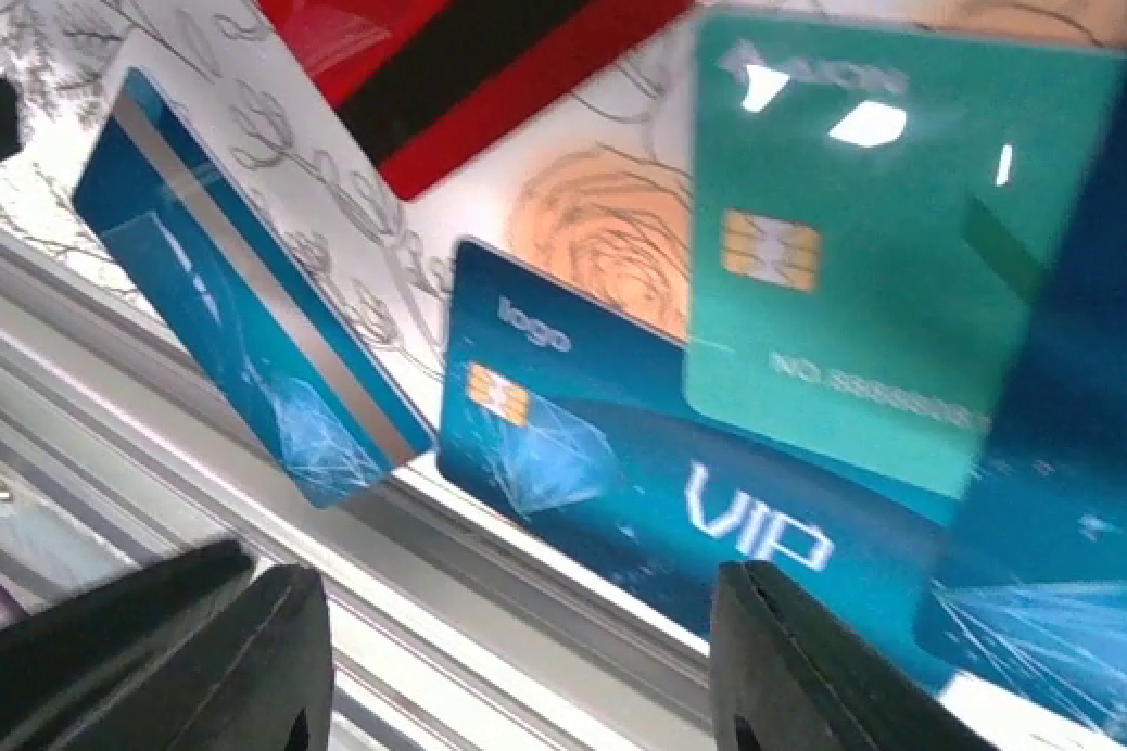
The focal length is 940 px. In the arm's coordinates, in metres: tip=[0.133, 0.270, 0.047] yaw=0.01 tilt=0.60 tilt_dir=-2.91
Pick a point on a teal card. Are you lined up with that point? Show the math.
Teal card: pixel (897, 142)
Going straight down, the gripper lands at: (705, 397)
Gap right in the picture ≈ 0.017 m
Gap up in the picture ≈ 0.041 m
Picture right, in the arm's axes = (cos(yaw), sin(yaw)) = (cos(0.01), sin(0.01)) = (1.000, 0.010)
Picture up, in the arm's axes = (-sin(yaw), cos(yaw)) = (-0.010, 1.000)
Move = gap right * picture right + gap up * picture up = 0.017 * (1.000, 0.010) + 0.041 * (-0.010, 1.000) = (0.017, 0.041) m
New position = tip + move = (0.133, 0.270) + (0.017, 0.041) = (0.150, 0.311) m
Length of the move = sqrt(0.017^2 + 0.041^2) = 0.044 m
Lined up (within 0.02 m)? 0.044 >= 0.02, so no
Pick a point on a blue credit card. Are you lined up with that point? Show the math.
Blue credit card: pixel (322, 404)
Going straight down, the gripper lands at: (705, 397)
Gap right in the picture ≈ -0.076 m
Gap up in the picture ≈ -0.035 m
Picture right, in the arm's axes = (cos(yaw), sin(yaw)) = (cos(0.01), sin(0.01)) = (1.000, 0.010)
Picture up, in the arm's axes = (-sin(yaw), cos(yaw)) = (-0.010, 1.000)
Move = gap right * picture right + gap up * picture up = -0.076 * (1.000, 0.010) + (-0.035) * (-0.010, 1.000) = (-0.076, -0.036) m
New position = tip + move = (0.133, 0.270) + (-0.076, -0.036) = (0.057, 0.234) m
Length of the move = sqrt((-0.076)^2 + (-0.036)^2) = 0.084 m
Lined up (within 0.02 m)? 0.084 >= 0.02, so no
